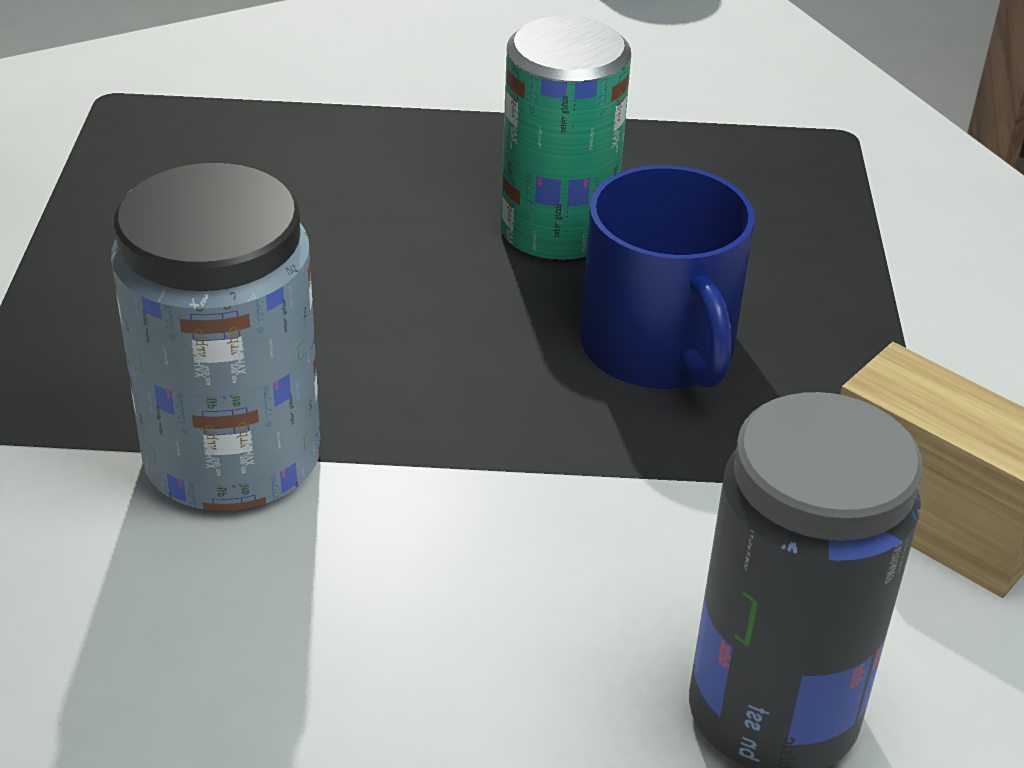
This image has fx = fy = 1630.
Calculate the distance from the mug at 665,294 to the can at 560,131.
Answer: 4.6 inches
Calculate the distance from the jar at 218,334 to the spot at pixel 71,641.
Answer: 5.8 inches
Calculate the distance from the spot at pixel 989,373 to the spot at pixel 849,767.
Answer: 10.9 inches
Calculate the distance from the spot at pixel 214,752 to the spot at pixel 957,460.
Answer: 13.3 inches
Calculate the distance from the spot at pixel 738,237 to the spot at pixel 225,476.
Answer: 11.4 inches
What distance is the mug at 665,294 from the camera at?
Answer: 31.4 inches
